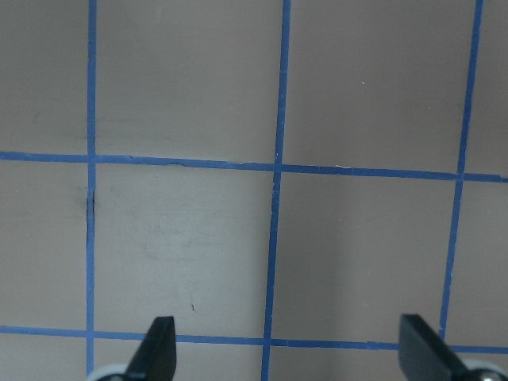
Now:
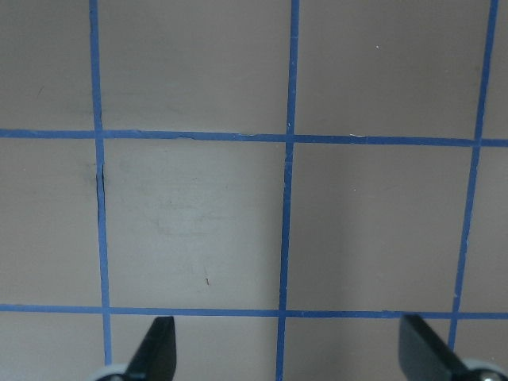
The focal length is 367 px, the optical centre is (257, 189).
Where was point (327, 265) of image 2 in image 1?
[312, 294]
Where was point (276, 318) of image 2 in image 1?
[261, 347]
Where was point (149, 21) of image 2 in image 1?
[145, 52]
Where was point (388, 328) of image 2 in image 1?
[372, 360]
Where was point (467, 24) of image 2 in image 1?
[449, 64]
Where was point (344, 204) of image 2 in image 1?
[330, 233]
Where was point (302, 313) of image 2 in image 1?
[287, 342]
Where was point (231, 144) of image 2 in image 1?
[220, 172]
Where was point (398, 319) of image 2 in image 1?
[382, 350]
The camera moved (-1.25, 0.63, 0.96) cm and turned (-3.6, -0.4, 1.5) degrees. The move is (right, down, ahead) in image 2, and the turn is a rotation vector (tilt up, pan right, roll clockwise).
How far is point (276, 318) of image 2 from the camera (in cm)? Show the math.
Match in image 1: (261, 347)
Lens distortion: small
Without the rotation = (261, 347) rotated by (3.6, 0.4, -1.5) degrees = (267, 320)
Shift in x = 267 − 276 = -9 px, too small to triangulate
Depth by eye ≈ 50.7 cm
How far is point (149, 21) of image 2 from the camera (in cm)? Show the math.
Match in image 1: (145, 52)
Lens distortion: small
Without the rotation = (145, 52) rotated by (3.6, 0.4, -1.5) degrees = (141, 28)
Shift in x = 141 − 149 = -8 px, too small to triangulate
Depth by eye ≈ 44.2 cm
